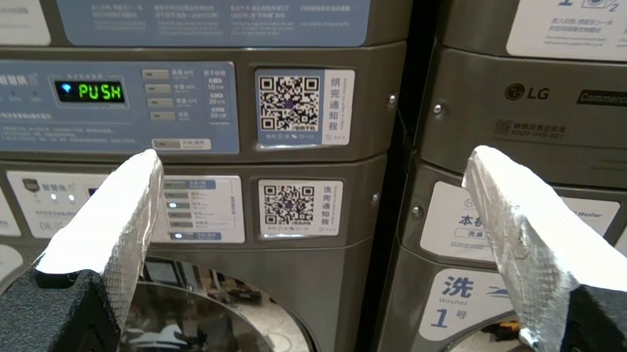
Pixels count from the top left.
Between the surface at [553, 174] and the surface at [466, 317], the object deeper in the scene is the surface at [466, 317].
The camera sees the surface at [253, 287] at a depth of 585 millimeters.
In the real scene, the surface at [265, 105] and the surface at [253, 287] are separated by 284 millimeters, point to point.
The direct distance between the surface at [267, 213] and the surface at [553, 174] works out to 315 millimeters.
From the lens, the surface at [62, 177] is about 459 millimeters away.
